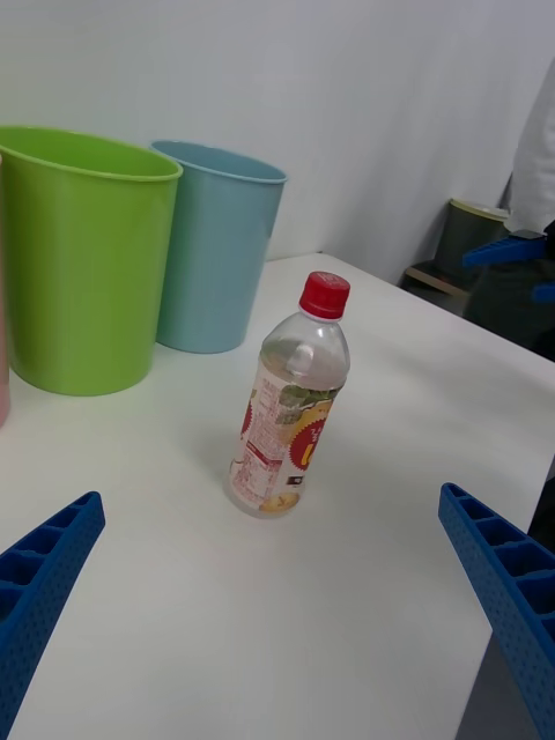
The distance between the lens and pixel [259, 486] is 14.5 in.
The distance between the lens and pixel [54, 406] is 17.3 in.
The distance between the lens and pixel [274, 369] is 12.6 in.
The distance between the lens and pixel [260, 694] is 10.7 in.
The distance between the lens and pixel [163, 623] is 11.7 in.
